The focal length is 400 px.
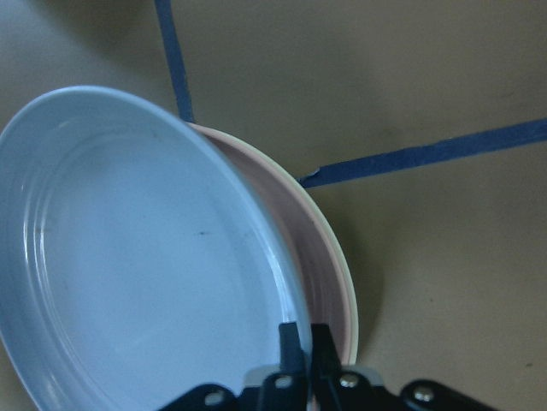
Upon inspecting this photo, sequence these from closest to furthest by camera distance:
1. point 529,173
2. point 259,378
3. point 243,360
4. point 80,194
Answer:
point 259,378, point 529,173, point 243,360, point 80,194

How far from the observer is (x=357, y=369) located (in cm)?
12.1

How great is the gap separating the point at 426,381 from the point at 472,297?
98 millimetres

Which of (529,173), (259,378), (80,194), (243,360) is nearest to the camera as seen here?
(259,378)

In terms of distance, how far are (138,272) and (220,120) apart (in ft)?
0.308

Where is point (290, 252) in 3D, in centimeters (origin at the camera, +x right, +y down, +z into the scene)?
(0.6, 2.6, 21.0)

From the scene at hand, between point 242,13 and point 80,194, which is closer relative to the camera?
point 242,13

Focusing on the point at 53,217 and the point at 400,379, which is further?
the point at 53,217

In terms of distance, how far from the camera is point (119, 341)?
0.737 ft

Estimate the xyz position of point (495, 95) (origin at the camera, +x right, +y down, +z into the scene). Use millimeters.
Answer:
(99, -49, 179)

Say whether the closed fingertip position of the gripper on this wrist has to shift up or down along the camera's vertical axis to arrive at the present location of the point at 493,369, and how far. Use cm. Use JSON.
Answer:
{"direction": "down", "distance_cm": 2.2}

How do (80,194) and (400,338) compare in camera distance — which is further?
(80,194)

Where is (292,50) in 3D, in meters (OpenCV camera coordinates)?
(0.007, -0.079, 0.207)

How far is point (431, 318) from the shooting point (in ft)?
0.657

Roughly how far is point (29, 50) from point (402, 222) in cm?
26.4

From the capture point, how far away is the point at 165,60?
0.761 feet

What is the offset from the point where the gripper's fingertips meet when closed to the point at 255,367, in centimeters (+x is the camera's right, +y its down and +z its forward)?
(-2.2, 2.4, 4.2)

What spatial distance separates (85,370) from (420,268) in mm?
210

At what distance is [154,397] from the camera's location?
217 millimetres

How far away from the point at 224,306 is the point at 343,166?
0.094 metres

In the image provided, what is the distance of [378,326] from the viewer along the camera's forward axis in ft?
0.686

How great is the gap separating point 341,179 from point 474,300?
88mm

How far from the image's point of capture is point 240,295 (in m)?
0.202

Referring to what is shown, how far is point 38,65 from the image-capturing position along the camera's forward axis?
26.2cm

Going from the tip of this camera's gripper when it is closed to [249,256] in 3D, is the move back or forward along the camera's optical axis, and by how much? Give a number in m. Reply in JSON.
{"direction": "forward", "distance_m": 0.046}

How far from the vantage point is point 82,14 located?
0.247m

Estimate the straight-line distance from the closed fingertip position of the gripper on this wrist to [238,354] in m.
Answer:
0.055
